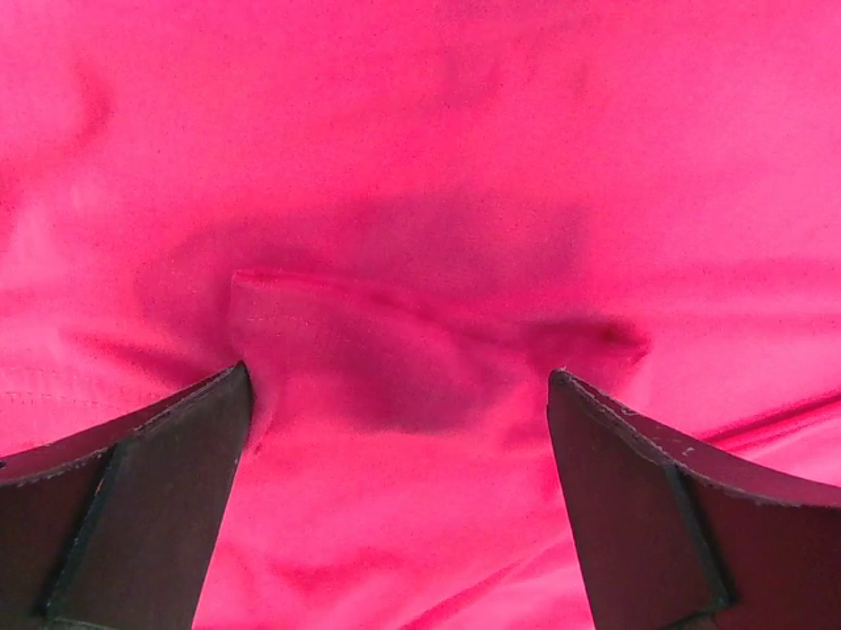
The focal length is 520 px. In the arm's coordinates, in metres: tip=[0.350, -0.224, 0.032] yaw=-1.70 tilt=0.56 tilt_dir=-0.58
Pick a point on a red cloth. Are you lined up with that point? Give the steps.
Red cloth: at (413, 206)
Spot straight below the gripper: (395, 374)
Offset right in the picture: about 0.006 m
Offset up in the picture: about 0.048 m
Picture right, in the arm's axes = (cos(yaw), sin(yaw)) = (cos(-1.70), sin(-1.70)) = (-0.129, -0.992)
Picture up, in the arm's axes = (-sin(yaw), cos(yaw)) = (0.992, -0.129)
Move = offset right * picture right + offset up * picture up = 0.006 * (-0.129, -0.992) + 0.048 * (0.992, -0.129) = (0.047, -0.012) m
Goal = tip + move = (0.350, -0.224) + (0.047, -0.012) = (0.397, -0.236) m
Length of the move = sqrt(0.047^2 + (-0.012)^2) = 0.049 m
Lined up (within 0.02 m)? 0.049 >= 0.02, so no
